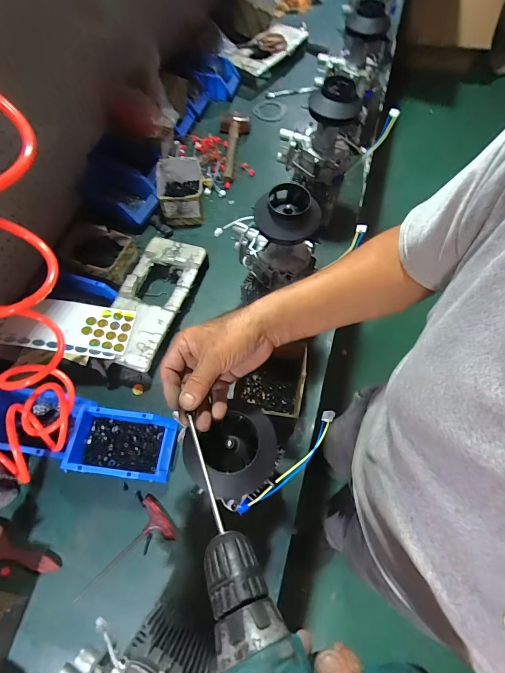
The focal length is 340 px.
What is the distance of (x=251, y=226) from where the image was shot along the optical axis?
0.63 metres

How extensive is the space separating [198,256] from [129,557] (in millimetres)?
634

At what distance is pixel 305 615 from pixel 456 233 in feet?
4.29

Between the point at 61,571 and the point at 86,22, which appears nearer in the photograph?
the point at 61,571

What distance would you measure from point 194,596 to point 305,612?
2.528 feet

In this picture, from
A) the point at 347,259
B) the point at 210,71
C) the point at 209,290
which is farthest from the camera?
the point at 210,71

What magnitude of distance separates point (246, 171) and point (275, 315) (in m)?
0.82

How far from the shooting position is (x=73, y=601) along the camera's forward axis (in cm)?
57.3

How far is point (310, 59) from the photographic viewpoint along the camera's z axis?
1.33 meters

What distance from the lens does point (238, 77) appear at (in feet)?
3.98

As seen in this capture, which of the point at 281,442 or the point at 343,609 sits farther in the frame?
the point at 343,609

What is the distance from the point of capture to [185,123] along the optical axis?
1.11 m

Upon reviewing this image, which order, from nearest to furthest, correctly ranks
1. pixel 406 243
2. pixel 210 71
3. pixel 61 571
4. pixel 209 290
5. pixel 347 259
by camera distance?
1. pixel 406 243
2. pixel 347 259
3. pixel 61 571
4. pixel 209 290
5. pixel 210 71

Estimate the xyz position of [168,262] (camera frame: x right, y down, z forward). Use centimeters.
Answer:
(-20.6, -18.0, 82.7)

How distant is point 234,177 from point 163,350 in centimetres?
58.9

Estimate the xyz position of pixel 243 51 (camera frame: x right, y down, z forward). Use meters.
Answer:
(-0.035, -1.074, 1.275)

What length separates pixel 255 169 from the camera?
1034 mm

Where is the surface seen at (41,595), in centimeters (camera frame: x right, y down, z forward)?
(-36.2, 44.4, 58.0)

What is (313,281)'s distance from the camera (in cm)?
38.7

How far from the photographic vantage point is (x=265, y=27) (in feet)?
4.34

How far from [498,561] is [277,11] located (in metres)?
2.01

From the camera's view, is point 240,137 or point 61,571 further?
point 240,137

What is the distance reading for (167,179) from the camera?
3.179ft
